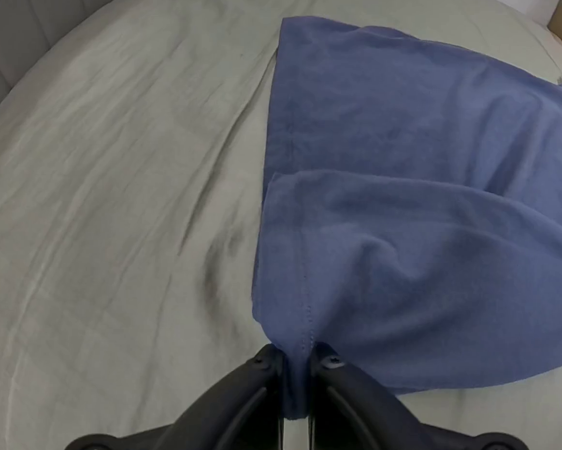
Guess how far the spot at <483, 338> is from the lens. Report lengths in cm. Return JSON. Answer: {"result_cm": 12.0}
What's the spatial distance between the spot at <412, 359> and the spot at <459, 299>, in cm? Return JSON. Answer: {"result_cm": 4.3}
Tell me the distance from the camera to the spot at <412, 359>. Report lengths in cm. Return JSON. Answer: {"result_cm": 12.3}
What depth would a depth sensor at the camera report for the spot at <373, 224>, in cm? Return JSON. Answer: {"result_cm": 15.3}
Need depth of the spot at <89, 206> from the camera. Report lengths in cm. Return JSON. Answer: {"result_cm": 17.3}
In three-dimensional space, how far apart are the spot at <373, 224> and the spot at <89, 206>, in cm? Return JSON. Answer: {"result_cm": 19.7}
